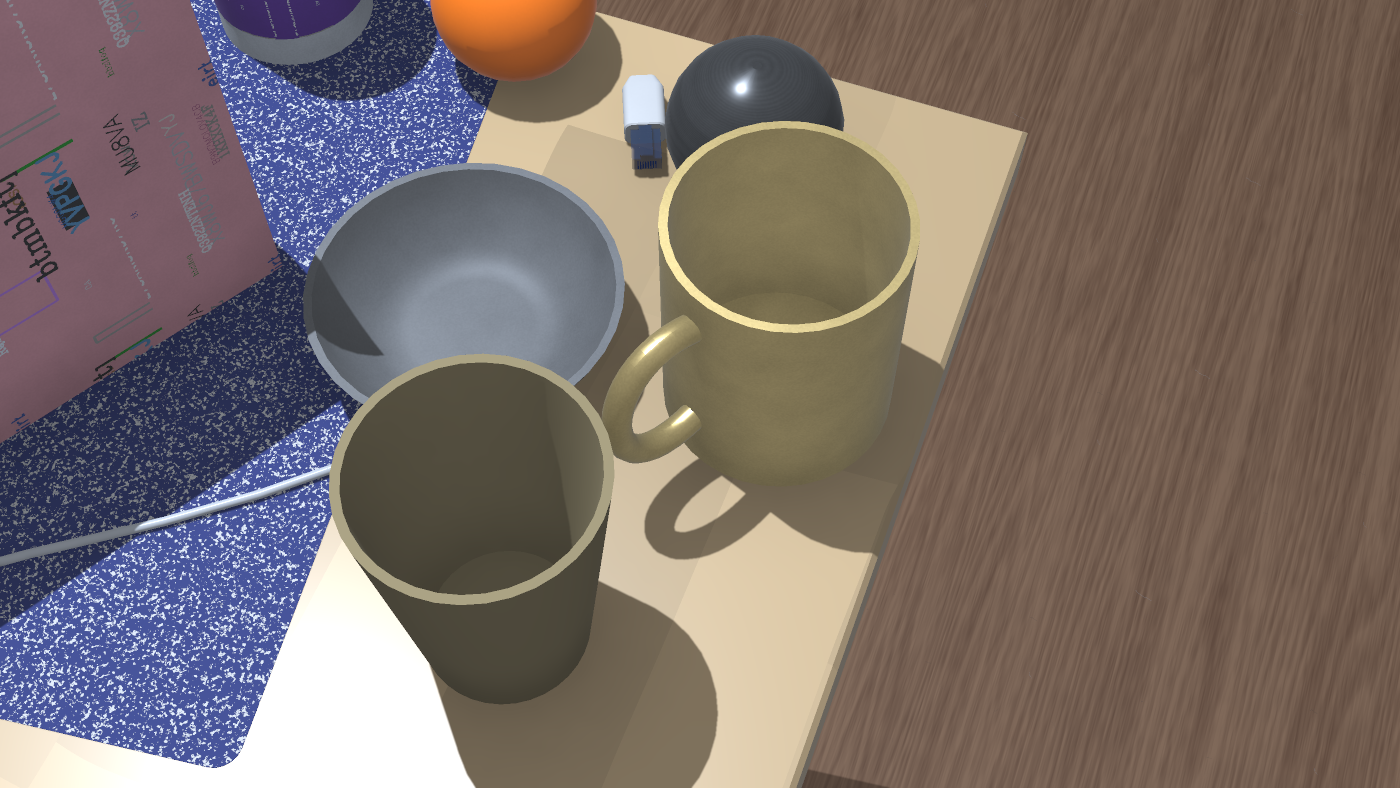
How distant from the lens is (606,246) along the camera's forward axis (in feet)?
2.077

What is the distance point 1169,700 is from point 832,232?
1.085 metres

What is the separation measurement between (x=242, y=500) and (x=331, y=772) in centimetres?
10.5

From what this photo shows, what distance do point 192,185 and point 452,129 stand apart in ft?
0.421

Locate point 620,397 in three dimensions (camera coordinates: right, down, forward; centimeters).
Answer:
(-2.5, 0.1, 55.0)

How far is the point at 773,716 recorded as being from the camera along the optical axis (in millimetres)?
574

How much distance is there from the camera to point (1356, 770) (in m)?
1.546

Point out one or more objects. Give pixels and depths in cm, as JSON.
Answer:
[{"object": "mug", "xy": [776, 262], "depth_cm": 63.9}, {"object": "bowl", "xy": [462, 277], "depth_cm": 65.9}]

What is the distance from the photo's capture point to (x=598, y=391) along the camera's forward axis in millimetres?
638

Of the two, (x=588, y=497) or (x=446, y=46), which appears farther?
(x=446, y=46)

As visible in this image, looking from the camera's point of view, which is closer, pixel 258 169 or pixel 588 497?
pixel 588 497

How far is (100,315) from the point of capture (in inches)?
24.22

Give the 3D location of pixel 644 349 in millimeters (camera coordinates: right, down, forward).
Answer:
(-17, -14, 546)

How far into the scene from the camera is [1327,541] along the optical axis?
166.1 centimetres

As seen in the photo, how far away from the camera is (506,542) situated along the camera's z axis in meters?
0.596

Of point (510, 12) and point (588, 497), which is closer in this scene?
point (588, 497)

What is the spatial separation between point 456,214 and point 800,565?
0.186m

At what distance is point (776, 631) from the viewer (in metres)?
0.590
